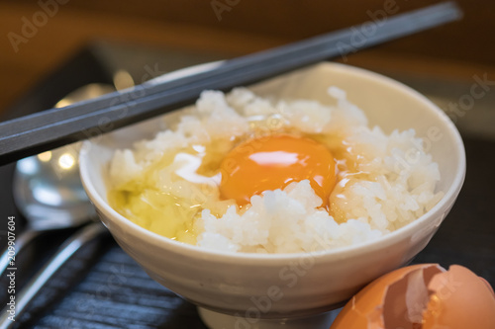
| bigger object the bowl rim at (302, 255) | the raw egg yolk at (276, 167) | The bowl rim |
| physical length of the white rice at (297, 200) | 11.4 cm |
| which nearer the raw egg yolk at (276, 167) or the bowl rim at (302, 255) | The bowl rim |
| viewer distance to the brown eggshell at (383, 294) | 23.3 cm |
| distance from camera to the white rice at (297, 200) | 26.0 cm |
